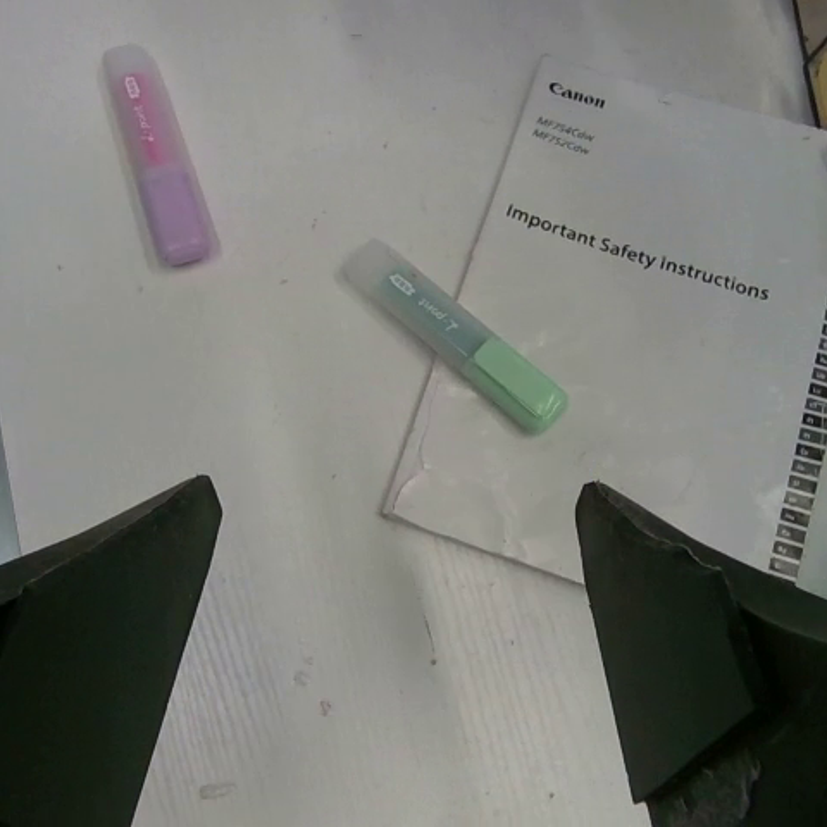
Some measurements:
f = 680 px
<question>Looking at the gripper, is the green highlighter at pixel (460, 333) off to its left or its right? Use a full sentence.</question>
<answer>In this image, the green highlighter at pixel (460, 333) sits on the gripper's right.</answer>
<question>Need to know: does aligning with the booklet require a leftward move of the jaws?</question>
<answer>No.</answer>
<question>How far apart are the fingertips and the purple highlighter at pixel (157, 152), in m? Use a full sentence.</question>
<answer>The distance from the fingertips to the purple highlighter at pixel (157, 152) is 0.246 metres.</answer>
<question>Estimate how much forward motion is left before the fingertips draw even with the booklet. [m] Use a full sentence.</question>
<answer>The fingertips would come level with the booklet after a forward move of 0.154 metres.</answer>
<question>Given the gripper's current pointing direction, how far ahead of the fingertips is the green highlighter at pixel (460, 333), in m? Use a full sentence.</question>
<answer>The axial distance from the jaws to the green highlighter at pixel (460, 333) is 0.139 metres.</answer>
